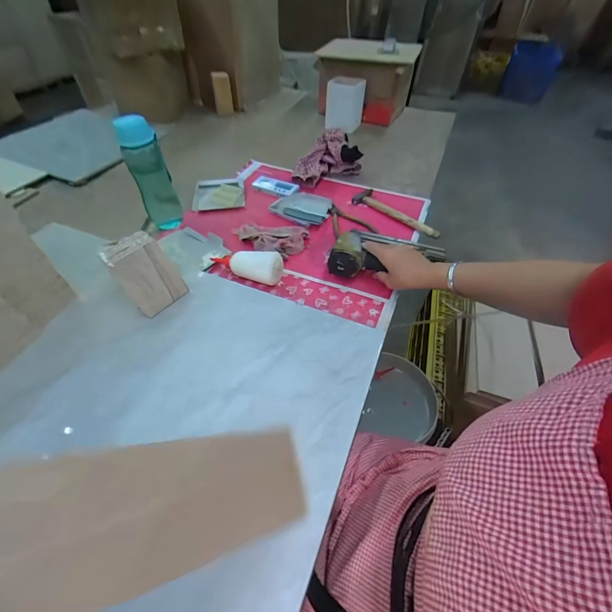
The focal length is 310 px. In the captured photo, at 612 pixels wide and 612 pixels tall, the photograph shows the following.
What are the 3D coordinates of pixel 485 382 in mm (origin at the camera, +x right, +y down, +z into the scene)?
(392, 167, 685)

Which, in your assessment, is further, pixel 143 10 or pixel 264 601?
pixel 143 10

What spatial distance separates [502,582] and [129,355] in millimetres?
527

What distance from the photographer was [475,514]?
0.210 meters

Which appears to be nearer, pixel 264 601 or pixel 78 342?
pixel 264 601

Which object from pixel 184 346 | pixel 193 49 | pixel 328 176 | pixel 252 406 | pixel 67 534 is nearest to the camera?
pixel 67 534

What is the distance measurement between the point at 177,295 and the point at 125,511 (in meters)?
0.424

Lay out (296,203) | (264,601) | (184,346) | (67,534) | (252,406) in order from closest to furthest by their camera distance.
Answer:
(67,534) < (264,601) < (252,406) < (184,346) < (296,203)

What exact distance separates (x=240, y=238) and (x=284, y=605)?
63.8 cm

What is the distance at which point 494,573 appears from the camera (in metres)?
0.182

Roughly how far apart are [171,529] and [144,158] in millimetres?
690

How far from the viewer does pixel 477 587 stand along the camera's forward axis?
0.185 metres

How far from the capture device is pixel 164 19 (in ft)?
3.539

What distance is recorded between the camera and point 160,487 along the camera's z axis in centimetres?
22.9

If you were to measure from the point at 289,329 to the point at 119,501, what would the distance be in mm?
369

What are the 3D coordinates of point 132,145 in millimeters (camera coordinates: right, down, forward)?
(-350, -323, 634)

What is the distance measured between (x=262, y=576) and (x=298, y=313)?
367 millimetres

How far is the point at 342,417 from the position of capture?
1.469 feet

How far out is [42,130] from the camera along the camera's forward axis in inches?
36.75

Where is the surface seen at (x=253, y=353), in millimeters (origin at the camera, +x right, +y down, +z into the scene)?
(-86, 78, 512)

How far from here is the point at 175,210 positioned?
2.574ft

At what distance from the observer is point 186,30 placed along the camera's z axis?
1.124 m
